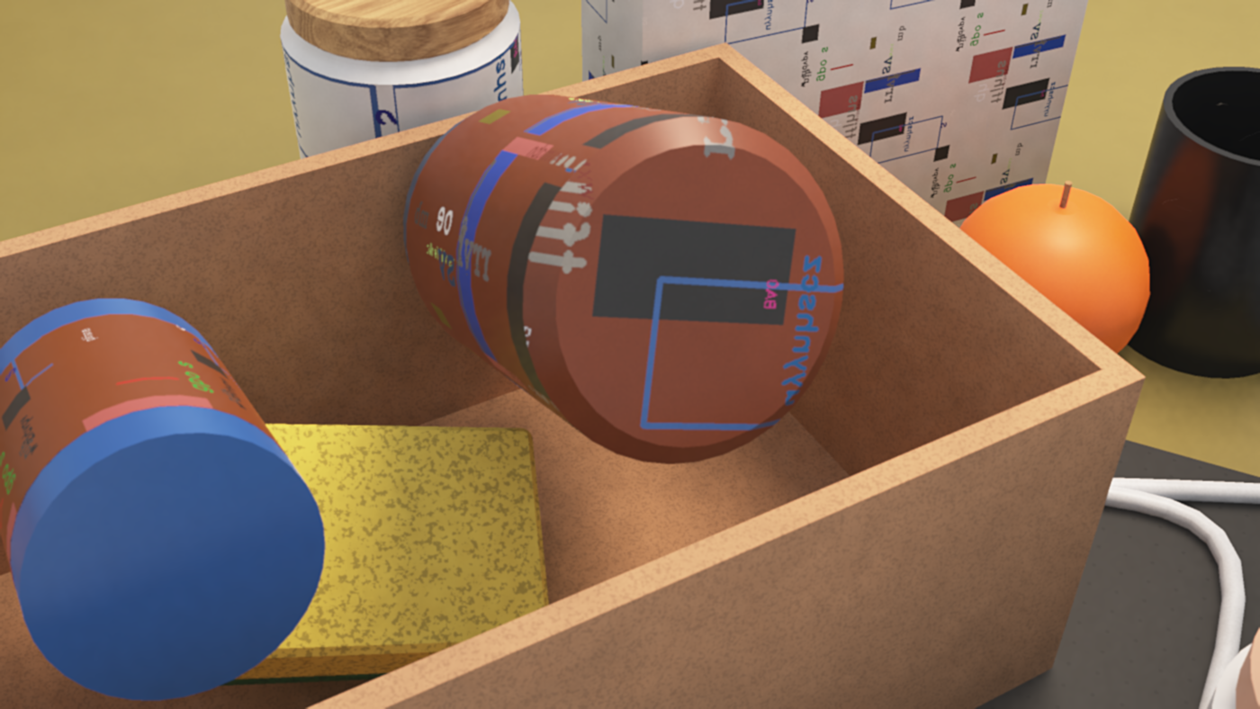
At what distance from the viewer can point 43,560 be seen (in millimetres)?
291

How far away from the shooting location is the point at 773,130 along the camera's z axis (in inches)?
18.71

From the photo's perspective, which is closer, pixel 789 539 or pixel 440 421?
pixel 789 539

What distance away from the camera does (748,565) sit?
326mm

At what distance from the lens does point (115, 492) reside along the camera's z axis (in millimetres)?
294

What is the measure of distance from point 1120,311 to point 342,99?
0.277 metres

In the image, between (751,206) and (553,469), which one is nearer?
(751,206)

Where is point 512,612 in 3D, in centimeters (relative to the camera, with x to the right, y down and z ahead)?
(-3.3, 7.3, 41.0)

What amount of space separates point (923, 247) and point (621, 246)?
12.4 cm

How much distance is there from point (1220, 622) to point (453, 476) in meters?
0.245

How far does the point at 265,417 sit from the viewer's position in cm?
48.4

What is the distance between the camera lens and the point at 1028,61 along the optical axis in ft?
1.864

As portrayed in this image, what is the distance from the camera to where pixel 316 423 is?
0.497m

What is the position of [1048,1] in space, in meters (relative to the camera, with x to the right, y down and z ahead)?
(0.160, -0.135, 0.553)

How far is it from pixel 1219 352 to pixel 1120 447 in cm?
18.4

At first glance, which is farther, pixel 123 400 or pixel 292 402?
pixel 292 402

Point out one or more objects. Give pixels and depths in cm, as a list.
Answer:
- mug (1203, 227): 51.3 cm
- bottle (147, 505): 29.8 cm

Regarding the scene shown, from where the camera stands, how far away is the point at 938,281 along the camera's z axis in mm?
421
